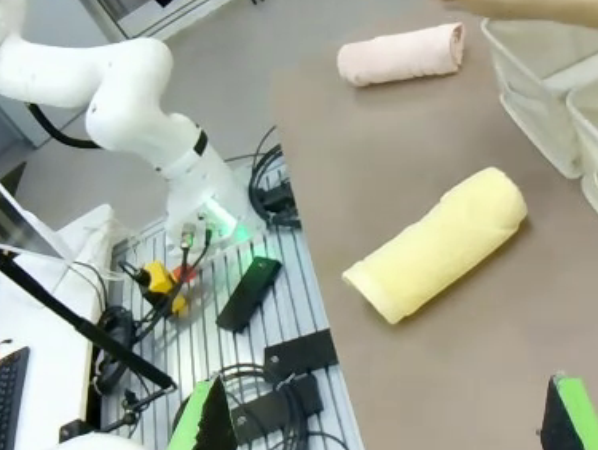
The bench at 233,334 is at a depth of 99.3 cm.
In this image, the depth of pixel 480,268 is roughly 65.7 cm.
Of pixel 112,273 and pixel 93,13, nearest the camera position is pixel 112,273.
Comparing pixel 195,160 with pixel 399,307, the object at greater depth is pixel 195,160.
